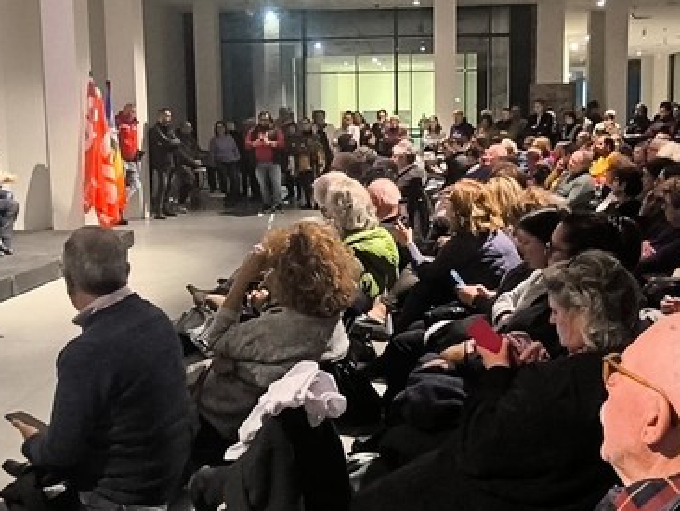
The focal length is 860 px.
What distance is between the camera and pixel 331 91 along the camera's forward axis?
17.9 meters

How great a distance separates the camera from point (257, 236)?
9.96m

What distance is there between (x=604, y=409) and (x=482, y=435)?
0.77 metres

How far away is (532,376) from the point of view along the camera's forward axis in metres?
1.82

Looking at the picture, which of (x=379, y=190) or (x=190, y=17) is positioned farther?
(x=190, y=17)

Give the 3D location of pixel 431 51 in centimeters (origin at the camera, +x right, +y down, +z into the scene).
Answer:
(190, -421, 1747)

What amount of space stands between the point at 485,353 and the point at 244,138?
11602 millimetres

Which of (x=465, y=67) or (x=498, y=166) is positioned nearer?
(x=498, y=166)

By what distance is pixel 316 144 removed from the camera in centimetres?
1325

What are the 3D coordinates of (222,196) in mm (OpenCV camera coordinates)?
(-2074, -1056, 15138)

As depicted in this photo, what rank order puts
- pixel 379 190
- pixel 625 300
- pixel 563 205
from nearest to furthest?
pixel 625 300, pixel 379 190, pixel 563 205

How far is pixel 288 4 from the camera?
54.2 ft

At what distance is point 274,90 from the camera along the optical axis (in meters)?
17.7

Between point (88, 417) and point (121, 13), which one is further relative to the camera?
point (121, 13)

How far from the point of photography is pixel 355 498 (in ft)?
7.03

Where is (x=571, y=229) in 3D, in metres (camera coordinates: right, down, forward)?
(0.84, -0.10, 3.08)

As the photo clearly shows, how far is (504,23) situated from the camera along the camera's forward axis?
16886mm

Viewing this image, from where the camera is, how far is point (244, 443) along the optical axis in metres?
2.29

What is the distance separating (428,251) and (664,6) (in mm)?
12982

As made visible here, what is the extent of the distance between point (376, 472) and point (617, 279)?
107 centimetres

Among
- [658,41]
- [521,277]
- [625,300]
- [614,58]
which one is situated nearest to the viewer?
[625,300]

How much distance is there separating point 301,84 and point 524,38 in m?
4.61

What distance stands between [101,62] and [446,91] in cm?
590
